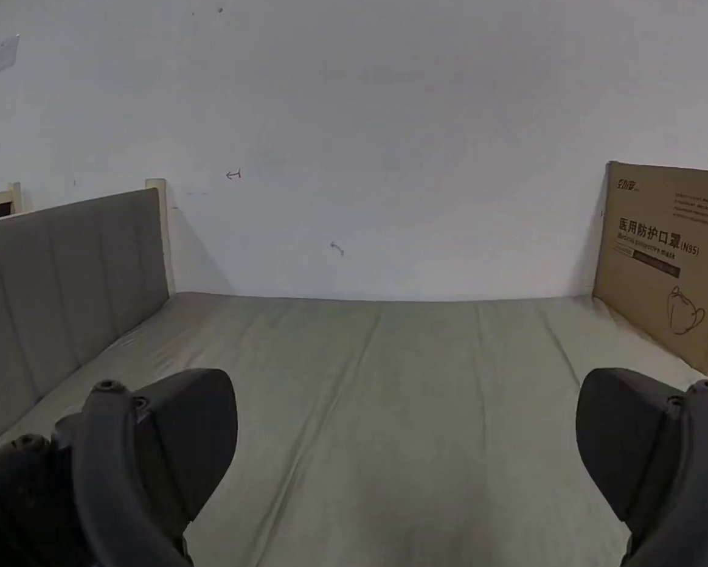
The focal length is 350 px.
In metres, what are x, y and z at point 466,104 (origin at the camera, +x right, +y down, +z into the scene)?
(0.324, -0.523, 0.882)

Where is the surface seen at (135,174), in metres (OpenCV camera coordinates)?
(-0.767, -0.333, 1.015)

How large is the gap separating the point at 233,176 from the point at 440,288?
29.21 inches

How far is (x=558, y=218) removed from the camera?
38.90 inches

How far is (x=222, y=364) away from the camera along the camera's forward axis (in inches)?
29.16

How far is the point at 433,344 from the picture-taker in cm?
83.1

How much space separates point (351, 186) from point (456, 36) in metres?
0.56

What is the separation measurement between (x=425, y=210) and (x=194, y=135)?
2.518 feet

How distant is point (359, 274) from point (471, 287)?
365 mm

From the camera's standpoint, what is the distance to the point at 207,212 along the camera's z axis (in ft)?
3.43

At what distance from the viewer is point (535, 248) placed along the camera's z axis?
3.370 ft

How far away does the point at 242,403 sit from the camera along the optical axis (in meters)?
0.62

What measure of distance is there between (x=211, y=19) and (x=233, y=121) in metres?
0.36

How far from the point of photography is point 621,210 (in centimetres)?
88.1

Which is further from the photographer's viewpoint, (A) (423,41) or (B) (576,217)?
(B) (576,217)

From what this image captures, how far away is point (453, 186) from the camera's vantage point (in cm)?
97.3

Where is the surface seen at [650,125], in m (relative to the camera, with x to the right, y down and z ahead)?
(1.065, -0.529, 0.834)

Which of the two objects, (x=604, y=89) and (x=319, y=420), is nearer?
(x=319, y=420)

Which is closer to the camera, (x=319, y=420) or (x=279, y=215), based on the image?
(x=319, y=420)

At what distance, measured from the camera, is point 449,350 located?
806 millimetres

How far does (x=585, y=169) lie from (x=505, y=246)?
38.9 cm
